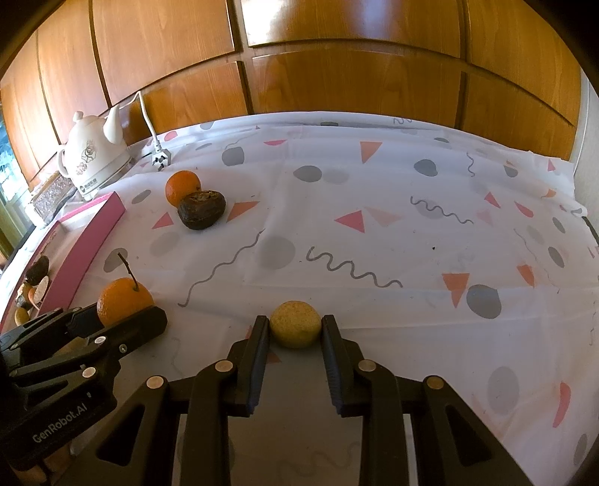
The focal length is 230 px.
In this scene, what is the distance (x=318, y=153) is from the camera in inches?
9.43

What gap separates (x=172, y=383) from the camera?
2.72 inches

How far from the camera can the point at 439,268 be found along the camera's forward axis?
0.456ft

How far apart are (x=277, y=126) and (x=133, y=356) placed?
1.247ft

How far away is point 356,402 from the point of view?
2.52 inches

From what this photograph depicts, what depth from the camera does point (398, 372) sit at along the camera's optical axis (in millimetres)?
99

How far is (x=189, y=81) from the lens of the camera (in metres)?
0.31

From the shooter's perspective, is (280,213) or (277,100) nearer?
(280,213)

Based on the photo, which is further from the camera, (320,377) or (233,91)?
(233,91)

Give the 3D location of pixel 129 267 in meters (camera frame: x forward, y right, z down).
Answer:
(0.164, -0.144, 0.006)

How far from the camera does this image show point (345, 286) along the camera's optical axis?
139 millimetres

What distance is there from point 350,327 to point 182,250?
14.1 centimetres

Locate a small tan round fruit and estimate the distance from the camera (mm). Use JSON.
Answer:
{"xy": [296, 324], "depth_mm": 108}

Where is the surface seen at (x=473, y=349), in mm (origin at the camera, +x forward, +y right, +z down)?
(97, 104, 52)

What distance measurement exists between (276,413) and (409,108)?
0.44m

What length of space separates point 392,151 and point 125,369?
31.2 cm

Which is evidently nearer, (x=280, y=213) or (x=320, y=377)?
(x=320, y=377)

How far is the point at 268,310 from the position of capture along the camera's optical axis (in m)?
0.13
